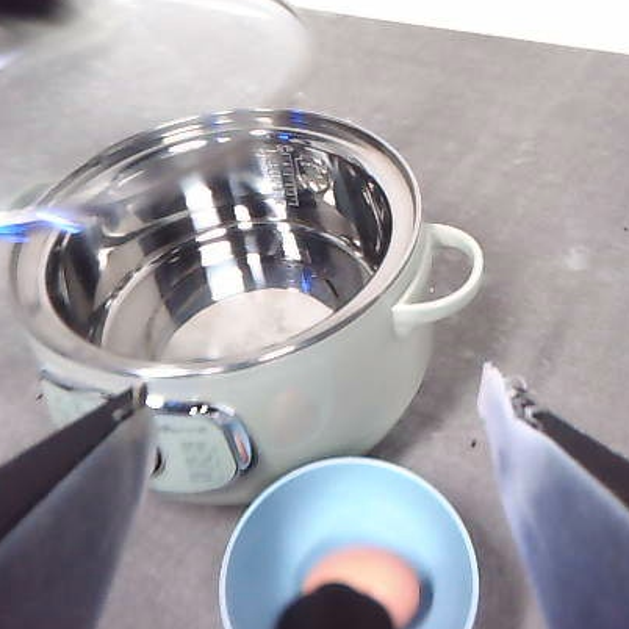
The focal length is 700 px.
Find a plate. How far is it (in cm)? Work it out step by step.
Pixel: (257, 551)
Edges: (226, 549), (474, 549)
Apparent size = 474 - 226 = 248 px
Physical size ≈ 11.8 cm
Depth = focal length × physical size / apparent size = 700 × 11.8 / 248 = 33.3 cm
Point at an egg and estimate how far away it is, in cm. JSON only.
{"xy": [359, 575], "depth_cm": 34.8}
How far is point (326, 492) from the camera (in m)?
0.377
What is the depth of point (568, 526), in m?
0.100
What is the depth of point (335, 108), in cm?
73.9
